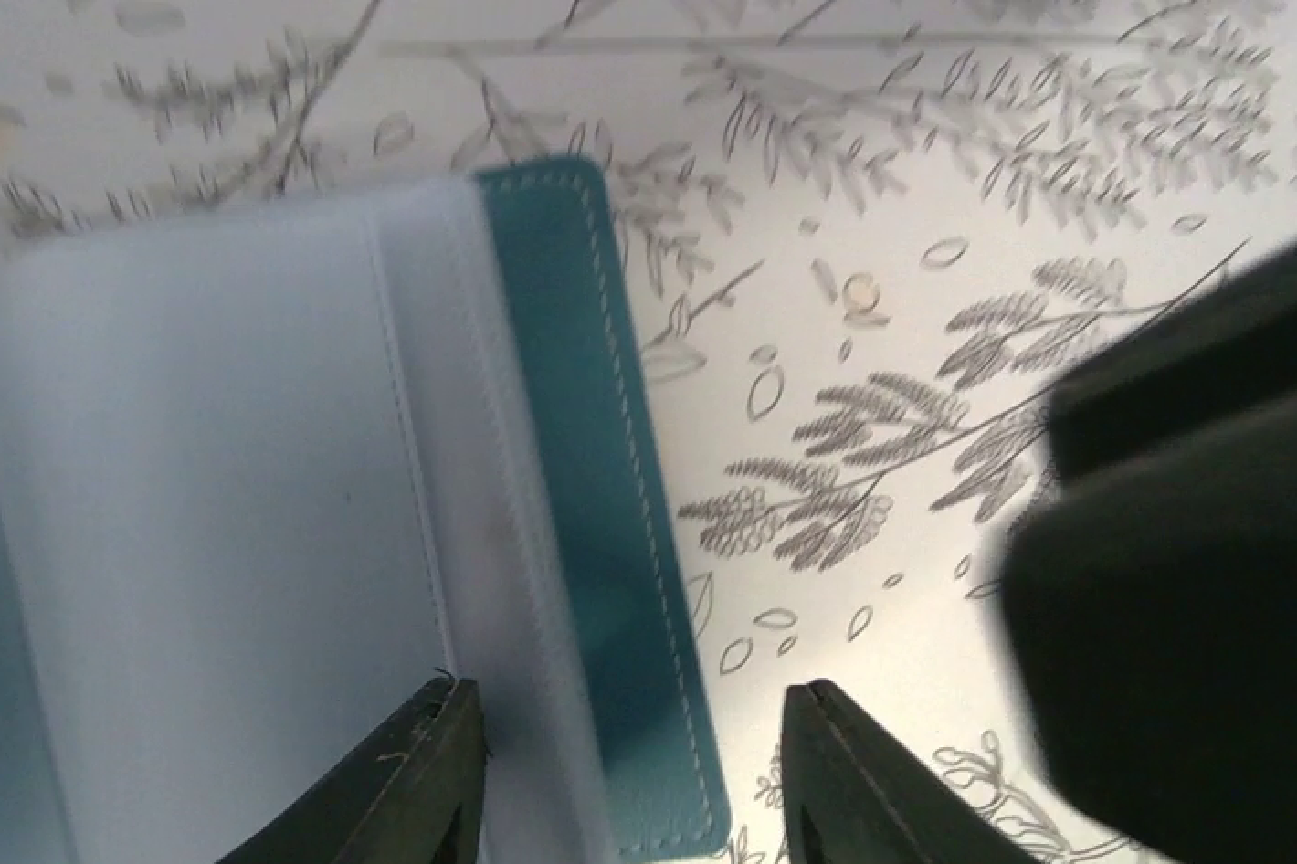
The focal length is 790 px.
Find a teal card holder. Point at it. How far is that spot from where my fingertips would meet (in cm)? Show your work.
Where the fingertips would meet: at (636, 722), depth ~ 9.5 cm
Teal card holder: at (545, 196), depth ~ 11.9 cm
Ahead = object depth - fingertip depth = 11.9 - 9.5 = 2.4 cm
Right of the fingertips ~ -1.3 cm
Down from the fingertips ~ -7.0 cm
Total distance = sqrt(ahead**2 + right**2 + down**2) = sqrt(2.4**2 + (-1.3)**2 + (-7.0)**2) = 7.5 cm
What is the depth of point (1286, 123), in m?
0.142
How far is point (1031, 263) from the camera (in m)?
0.135
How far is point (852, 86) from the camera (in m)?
0.131
